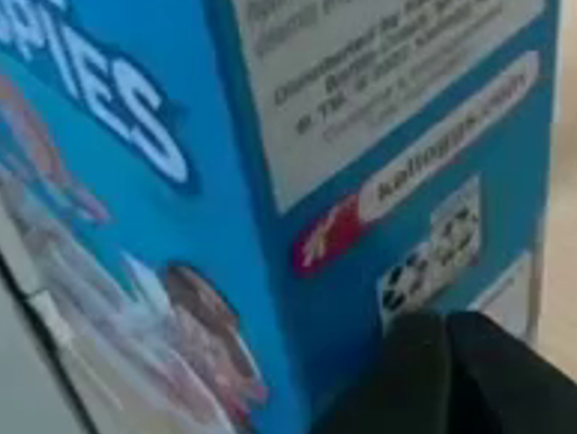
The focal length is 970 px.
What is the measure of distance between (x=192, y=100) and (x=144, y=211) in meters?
0.026

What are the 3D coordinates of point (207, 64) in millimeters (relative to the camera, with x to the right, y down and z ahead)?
(-6, -11, 72)

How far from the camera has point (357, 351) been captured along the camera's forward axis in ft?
0.335

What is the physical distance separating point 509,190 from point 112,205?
0.044 metres

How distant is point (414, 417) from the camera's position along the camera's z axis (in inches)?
3.05

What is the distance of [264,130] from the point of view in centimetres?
7.7

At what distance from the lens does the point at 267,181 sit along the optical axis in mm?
80

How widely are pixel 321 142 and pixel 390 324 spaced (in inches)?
1.18

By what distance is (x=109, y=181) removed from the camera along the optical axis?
104 millimetres

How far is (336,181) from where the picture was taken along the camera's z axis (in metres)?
0.086

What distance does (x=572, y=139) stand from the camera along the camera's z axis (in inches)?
7.44

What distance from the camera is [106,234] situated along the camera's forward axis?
0.116m

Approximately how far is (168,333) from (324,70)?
2.05 inches

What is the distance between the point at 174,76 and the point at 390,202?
2.6cm

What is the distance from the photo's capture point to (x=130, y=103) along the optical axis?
0.087 m

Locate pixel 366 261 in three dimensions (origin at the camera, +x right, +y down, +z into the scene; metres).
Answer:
(0.008, 0.004, 0.095)

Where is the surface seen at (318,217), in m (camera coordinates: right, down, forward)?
(0.003, 0.000, 0.087)
